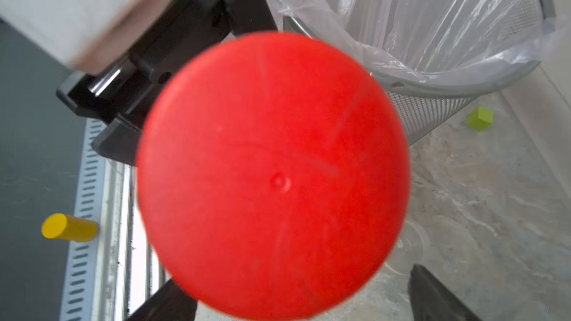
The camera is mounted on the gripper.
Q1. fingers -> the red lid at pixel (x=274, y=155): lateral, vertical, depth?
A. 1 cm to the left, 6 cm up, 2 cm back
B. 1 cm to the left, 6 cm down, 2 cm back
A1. A

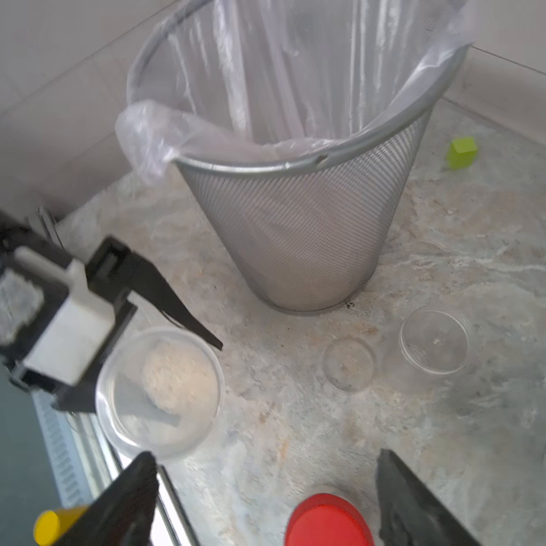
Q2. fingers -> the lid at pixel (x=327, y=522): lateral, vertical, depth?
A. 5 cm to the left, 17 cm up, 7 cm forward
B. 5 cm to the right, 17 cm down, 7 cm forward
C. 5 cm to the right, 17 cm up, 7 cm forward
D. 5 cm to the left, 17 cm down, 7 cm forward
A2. B

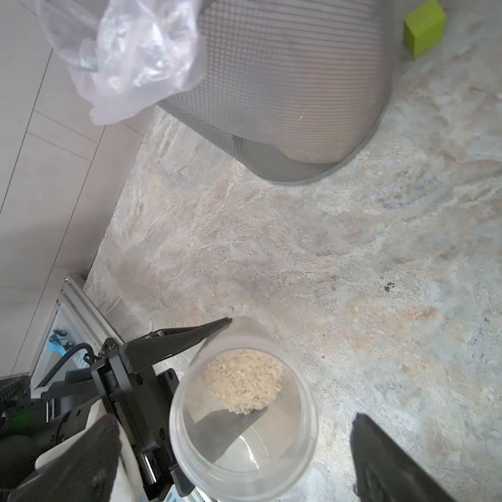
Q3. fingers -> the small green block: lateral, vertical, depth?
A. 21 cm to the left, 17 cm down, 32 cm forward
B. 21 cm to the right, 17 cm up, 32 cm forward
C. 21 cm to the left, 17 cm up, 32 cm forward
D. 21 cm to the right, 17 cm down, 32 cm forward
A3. B

